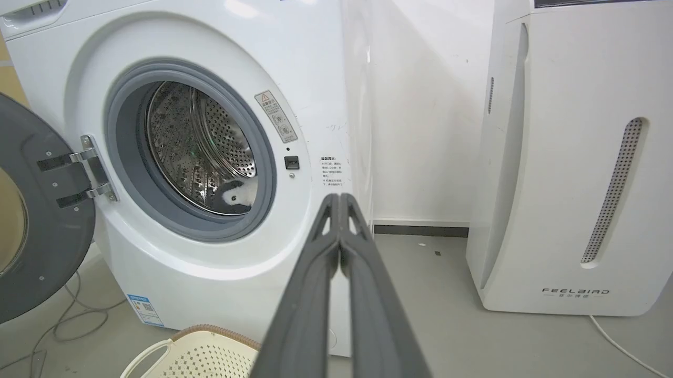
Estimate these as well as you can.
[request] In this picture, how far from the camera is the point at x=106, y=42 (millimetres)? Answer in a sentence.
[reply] The z-distance from the camera to the point at x=106, y=42 is 392 millimetres.
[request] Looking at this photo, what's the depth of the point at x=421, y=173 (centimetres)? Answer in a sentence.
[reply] Looking through the camera, the point at x=421, y=173 is about 89.4 centimetres away.
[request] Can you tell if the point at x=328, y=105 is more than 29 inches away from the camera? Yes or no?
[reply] No.
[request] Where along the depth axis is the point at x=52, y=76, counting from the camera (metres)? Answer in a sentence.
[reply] The distance between the lens and the point at x=52, y=76 is 0.419 metres.
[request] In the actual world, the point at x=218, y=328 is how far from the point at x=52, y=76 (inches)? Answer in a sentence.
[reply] A straight line from the point at x=218, y=328 to the point at x=52, y=76 would be 21.8 inches long.
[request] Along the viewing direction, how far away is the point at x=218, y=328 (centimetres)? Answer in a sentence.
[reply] The range from the camera to the point at x=218, y=328 is 52.3 centimetres.
